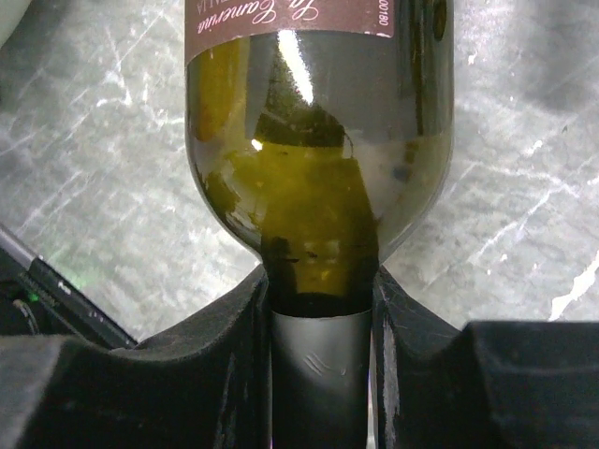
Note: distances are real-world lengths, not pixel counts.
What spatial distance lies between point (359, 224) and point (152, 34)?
188 mm

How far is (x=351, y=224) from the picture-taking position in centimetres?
10.6

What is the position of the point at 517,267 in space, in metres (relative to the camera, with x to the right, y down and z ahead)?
(0.096, 0.019, 0.170)

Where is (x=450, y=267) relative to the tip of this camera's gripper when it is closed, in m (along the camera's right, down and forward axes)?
(0.059, 0.002, 0.032)

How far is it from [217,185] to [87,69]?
0.19 meters

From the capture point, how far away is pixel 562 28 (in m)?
0.16

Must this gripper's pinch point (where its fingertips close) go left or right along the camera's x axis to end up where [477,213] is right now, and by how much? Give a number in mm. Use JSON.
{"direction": "right", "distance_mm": 69}

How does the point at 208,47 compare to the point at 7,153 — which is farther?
the point at 7,153

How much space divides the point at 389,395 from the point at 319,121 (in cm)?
6.4

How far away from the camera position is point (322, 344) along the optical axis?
11.3cm

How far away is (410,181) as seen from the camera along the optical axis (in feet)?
0.35

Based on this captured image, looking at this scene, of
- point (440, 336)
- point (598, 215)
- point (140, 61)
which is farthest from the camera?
point (140, 61)

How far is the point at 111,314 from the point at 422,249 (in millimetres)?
189

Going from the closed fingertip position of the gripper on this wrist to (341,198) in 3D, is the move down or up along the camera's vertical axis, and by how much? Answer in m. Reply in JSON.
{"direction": "up", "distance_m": 0.024}

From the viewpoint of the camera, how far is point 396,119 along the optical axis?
10.1 centimetres

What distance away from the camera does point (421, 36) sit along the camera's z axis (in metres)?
0.10

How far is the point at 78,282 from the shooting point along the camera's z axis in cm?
26.5

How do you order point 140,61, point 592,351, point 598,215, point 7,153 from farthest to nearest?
point 7,153 → point 140,61 → point 598,215 → point 592,351

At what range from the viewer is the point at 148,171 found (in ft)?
0.78

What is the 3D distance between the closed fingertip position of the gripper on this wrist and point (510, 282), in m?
0.09

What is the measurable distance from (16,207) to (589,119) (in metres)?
0.33

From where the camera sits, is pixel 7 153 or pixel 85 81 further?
pixel 7 153

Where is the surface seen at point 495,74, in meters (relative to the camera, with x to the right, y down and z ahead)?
(0.085, -0.065, 0.167)

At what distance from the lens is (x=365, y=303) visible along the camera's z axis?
12.1cm

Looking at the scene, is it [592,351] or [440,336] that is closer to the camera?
[592,351]

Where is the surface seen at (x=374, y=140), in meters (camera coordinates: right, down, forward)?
(0.019, -0.021, 0.100)

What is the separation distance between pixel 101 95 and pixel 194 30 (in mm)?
166
